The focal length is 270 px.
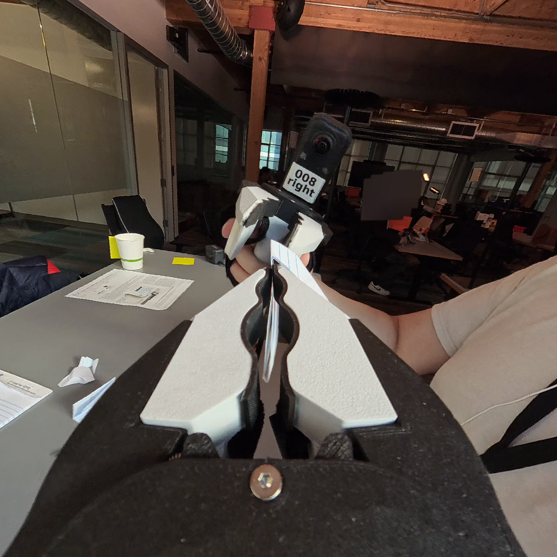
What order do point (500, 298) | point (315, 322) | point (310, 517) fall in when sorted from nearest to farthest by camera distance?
point (310, 517), point (315, 322), point (500, 298)

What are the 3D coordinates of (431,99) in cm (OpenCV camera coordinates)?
(194.5, -226.0, 363.1)

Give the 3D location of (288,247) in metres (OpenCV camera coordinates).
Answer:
(0.006, -0.019, 0.176)

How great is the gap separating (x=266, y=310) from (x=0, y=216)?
108.43 inches

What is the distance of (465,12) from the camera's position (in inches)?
130.05

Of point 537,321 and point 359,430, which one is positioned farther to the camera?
point 537,321

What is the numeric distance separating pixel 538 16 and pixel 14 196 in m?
5.545

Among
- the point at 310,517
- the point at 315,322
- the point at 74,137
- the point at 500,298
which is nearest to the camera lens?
the point at 310,517

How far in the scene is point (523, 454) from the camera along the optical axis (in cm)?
24.8

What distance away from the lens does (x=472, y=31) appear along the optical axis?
11.053ft

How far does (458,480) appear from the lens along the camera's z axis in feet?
0.170

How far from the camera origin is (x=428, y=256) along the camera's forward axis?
3484 mm

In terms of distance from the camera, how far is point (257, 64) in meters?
3.699

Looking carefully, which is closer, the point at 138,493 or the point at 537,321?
the point at 138,493

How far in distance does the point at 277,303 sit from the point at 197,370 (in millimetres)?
60

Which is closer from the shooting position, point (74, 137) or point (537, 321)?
point (537, 321)

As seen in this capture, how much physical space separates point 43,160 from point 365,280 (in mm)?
3680

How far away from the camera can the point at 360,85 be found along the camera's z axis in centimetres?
364.8

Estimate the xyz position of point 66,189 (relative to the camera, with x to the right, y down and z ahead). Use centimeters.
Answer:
(-192.3, -79.0, 246.7)

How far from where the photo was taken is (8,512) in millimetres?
284

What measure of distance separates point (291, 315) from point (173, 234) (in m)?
4.894

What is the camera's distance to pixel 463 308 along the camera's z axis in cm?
41.8

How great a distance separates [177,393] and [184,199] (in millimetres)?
5274
